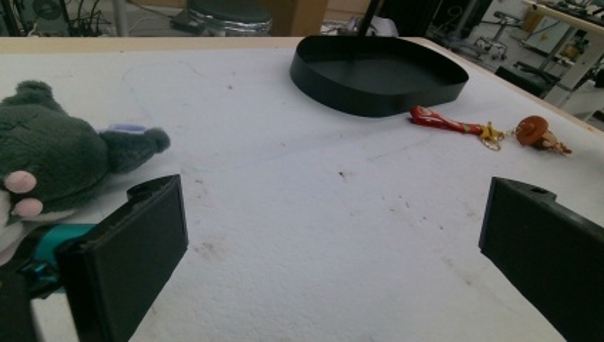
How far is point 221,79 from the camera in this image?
33.7cm

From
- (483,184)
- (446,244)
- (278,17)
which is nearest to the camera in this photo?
(446,244)

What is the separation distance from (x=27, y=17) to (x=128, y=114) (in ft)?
4.642

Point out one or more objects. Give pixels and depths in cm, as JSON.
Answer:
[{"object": "plush toy", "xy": [50, 153], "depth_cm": 14.7}]

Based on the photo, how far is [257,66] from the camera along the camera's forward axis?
381 millimetres

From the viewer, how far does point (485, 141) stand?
376mm

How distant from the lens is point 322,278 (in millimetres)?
185

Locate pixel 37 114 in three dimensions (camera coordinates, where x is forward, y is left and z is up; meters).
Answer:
(0.156, 0.135, 0.029)

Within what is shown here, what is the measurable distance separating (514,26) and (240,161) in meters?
3.777

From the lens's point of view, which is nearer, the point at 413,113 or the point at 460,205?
the point at 460,205

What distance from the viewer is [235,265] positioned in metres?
0.178

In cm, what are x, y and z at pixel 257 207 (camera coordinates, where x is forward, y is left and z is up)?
(21.4, 3.1, -2.5)

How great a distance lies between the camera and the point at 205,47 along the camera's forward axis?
38.8 centimetres

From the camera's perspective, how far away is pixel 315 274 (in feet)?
0.610

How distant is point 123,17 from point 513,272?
187.7 centimetres

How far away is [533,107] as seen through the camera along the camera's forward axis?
525 mm

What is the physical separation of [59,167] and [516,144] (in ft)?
1.521

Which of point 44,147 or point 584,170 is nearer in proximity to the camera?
point 44,147
